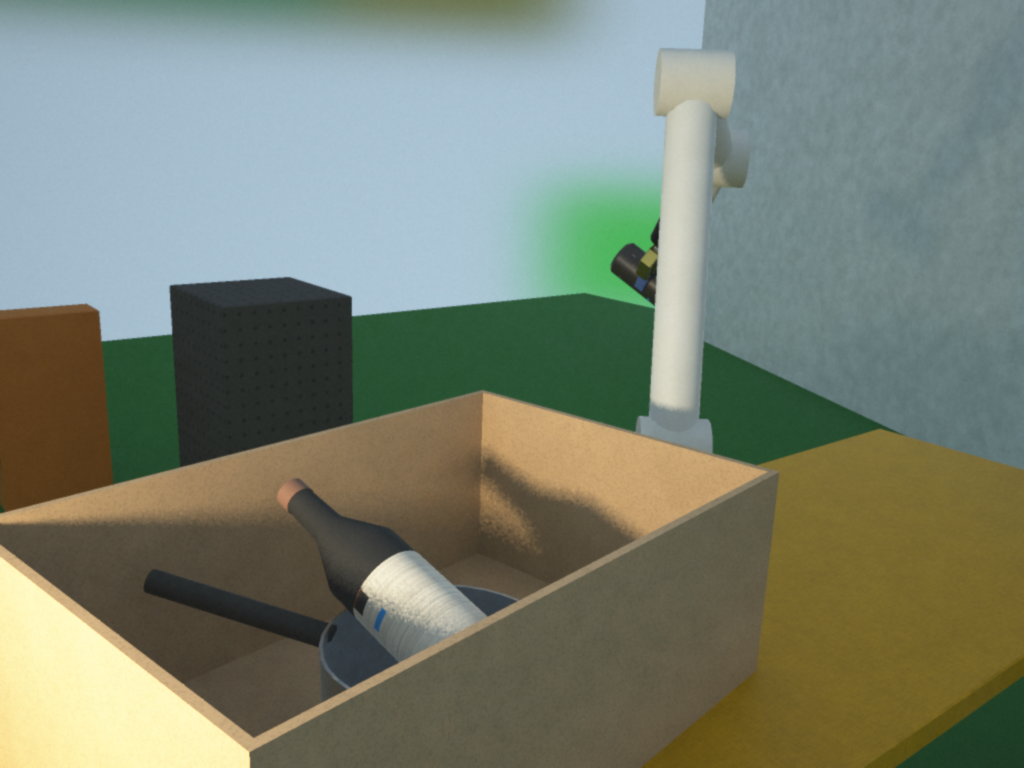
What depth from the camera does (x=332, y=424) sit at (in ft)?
9.556

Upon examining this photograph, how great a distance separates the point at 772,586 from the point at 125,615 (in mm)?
744

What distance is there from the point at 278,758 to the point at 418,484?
0.615 m

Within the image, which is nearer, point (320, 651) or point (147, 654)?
point (320, 651)

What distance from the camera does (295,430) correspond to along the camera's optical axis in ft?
9.306

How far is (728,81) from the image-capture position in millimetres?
1151

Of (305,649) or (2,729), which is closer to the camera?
(2,729)

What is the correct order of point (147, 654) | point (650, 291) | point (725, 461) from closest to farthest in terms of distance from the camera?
point (147, 654)
point (725, 461)
point (650, 291)

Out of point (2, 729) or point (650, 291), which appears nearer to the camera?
point (2, 729)

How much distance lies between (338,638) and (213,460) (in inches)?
8.39

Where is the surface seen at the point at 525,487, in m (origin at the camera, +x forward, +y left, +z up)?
(1.137, -0.016, -0.126)

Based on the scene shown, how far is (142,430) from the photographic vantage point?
3597 millimetres

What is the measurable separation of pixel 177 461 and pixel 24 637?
2.736 metres

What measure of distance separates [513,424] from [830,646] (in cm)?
43.6

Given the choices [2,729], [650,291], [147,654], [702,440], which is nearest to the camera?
[2,729]

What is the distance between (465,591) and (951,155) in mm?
3373

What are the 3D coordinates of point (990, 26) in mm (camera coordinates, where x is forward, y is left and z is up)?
(3361, -1726, 1289)

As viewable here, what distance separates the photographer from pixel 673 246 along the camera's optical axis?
1183 millimetres

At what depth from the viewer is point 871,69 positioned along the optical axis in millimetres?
4004

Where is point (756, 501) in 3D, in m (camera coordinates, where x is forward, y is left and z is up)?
(0.888, -0.233, -0.112)

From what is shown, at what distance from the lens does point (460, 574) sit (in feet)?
3.782

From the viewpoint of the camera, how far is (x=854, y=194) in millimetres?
4147

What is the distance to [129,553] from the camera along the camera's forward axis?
2.748ft
